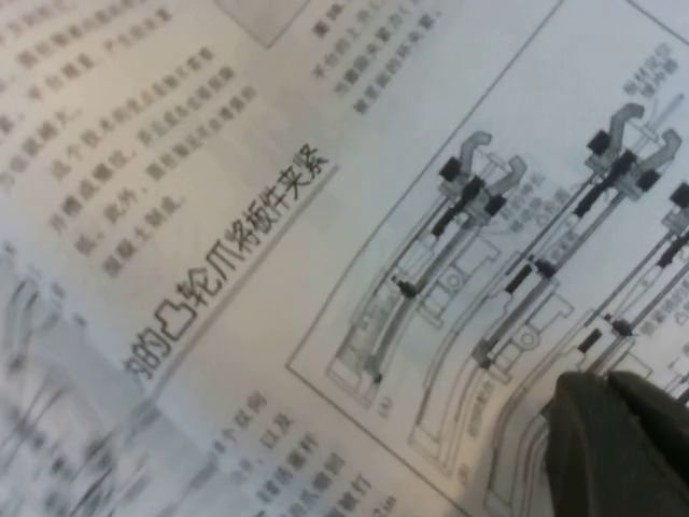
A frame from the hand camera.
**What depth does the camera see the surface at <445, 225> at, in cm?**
Approx. 17.2 centimeters

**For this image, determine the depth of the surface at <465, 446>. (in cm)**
Approx. 17.2 centimeters

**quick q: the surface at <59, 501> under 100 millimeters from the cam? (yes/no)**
No

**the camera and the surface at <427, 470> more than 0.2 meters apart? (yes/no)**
No

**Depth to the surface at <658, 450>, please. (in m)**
Approx. 0.088 meters

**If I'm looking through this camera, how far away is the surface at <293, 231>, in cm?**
Approx. 17.1 centimeters

